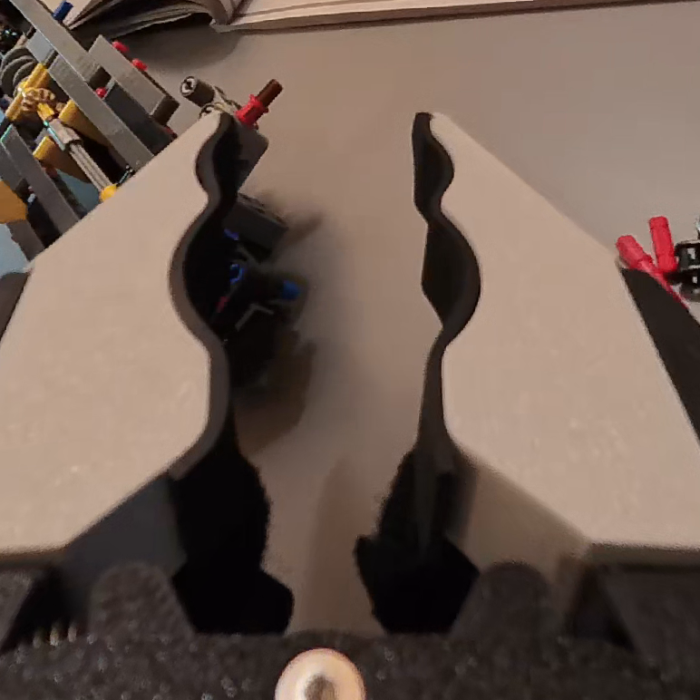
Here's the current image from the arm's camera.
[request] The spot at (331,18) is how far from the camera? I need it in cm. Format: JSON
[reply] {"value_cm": 27.0}
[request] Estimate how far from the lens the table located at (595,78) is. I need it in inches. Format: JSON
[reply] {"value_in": 8.1}
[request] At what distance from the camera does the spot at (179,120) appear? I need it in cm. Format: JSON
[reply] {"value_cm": 23.0}
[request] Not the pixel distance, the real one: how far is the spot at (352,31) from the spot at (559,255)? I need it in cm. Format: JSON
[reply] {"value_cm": 20.4}
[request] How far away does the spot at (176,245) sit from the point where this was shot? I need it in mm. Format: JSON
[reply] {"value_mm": 96}
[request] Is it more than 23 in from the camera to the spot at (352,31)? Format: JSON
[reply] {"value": false}
